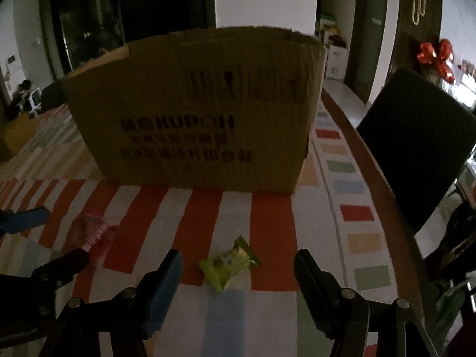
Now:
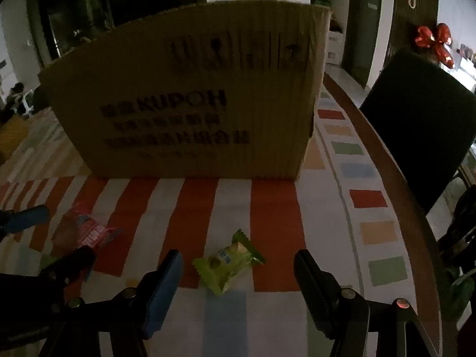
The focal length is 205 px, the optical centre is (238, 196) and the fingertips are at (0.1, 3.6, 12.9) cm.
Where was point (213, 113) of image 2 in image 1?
[222, 135]
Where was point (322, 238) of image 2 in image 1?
[313, 246]
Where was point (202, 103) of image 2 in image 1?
[213, 125]
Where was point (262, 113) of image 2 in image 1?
[265, 137]
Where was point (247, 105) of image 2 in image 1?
[252, 129]
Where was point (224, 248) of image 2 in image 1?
[227, 252]
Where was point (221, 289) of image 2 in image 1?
[223, 287]
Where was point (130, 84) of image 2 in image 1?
[151, 103]
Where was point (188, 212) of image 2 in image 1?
[195, 219]
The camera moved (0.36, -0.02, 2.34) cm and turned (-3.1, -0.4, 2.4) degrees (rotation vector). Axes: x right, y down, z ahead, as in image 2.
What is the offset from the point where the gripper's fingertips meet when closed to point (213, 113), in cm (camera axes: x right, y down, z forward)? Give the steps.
Match in image 1: (222, 135)
Lens distortion: too large to triangulate
Depth ≈ 13.2 cm
Right of the camera ≈ -1.7 cm
Down from the camera ≈ -5.7 cm
Offset = (right, down, depth) - fingertips = (-1.7, -5.7, 13.2) - (0.1, 3.6, 12.9) = (-1.8, -9.3, 0.3) cm
Between the fingers? no
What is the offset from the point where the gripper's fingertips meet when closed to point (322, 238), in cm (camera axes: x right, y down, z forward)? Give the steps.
Match in image 1: (313, 246)
Lens distortion: small
Corrected for the turn = (313, 246) rotated by (3.1, 0.4, -2.4) degrees = (316, 231)
Shift in y = 231 - 238 = -7 px, too small to triangulate
Depth ≈ 15.3 cm
Right of the camera ≈ 6.7 cm
Down from the camera ≈ 3.4 cm
Offset = (right, down, depth) - fingertips = (6.7, 3.4, 15.3) - (0.1, 3.6, 12.9) = (6.6, -0.2, 2.4) cm
Between the fingers? no
